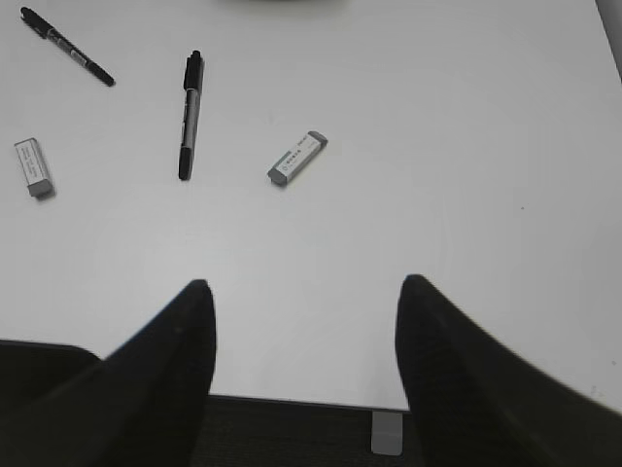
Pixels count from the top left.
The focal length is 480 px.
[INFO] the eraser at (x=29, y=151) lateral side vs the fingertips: left
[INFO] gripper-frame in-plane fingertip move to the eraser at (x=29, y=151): 8.6 inches left, 1.6 inches down
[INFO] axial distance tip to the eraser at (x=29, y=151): 11.0 inches
